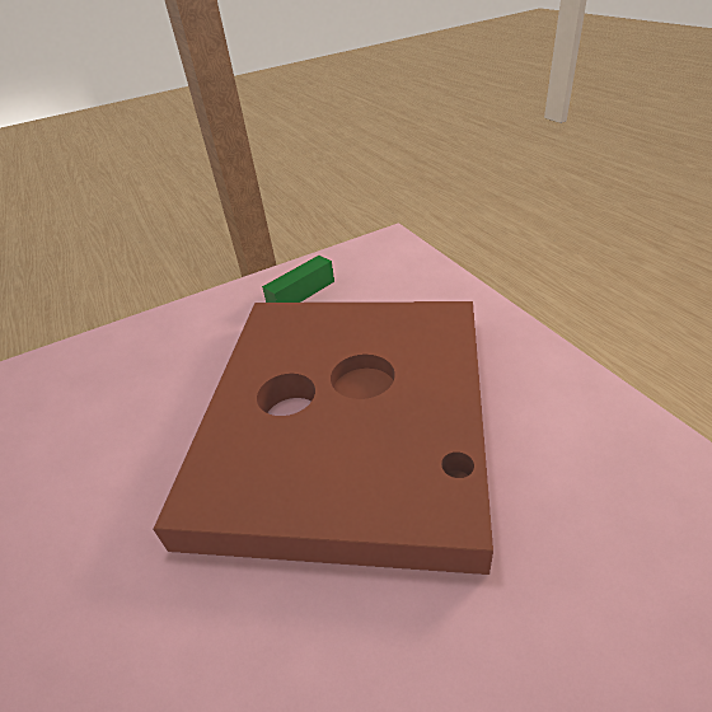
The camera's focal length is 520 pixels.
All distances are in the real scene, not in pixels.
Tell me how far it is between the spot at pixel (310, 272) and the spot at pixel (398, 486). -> 23.7 centimetres
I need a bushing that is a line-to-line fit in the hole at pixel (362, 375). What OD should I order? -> 4.4 centimetres
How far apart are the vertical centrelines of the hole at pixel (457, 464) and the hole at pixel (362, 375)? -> 9.4 centimetres
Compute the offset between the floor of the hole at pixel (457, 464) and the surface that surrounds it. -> 1.7 centimetres
